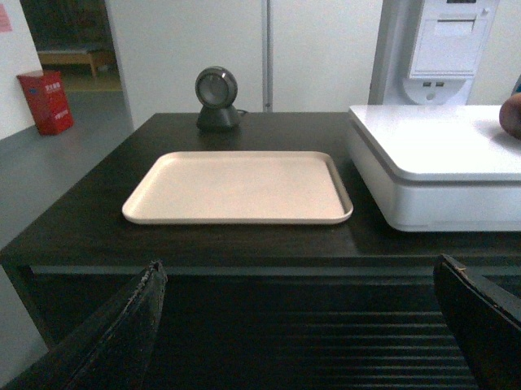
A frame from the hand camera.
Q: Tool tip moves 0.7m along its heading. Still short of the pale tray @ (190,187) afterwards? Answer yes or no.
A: no
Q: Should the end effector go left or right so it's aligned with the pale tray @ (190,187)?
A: left
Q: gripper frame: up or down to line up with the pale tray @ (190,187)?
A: down
